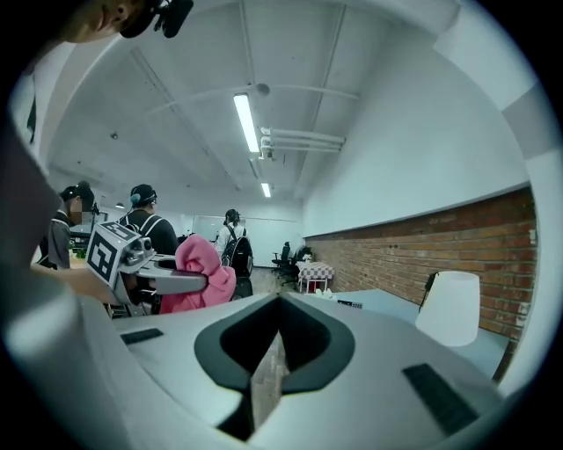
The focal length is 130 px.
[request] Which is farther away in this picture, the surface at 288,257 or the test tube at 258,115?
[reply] no test tube visible
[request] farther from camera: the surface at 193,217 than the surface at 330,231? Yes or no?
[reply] yes
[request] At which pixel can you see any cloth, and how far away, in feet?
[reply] 201,253, 0.6 ft
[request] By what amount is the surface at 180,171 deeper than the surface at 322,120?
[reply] 6.8 ft
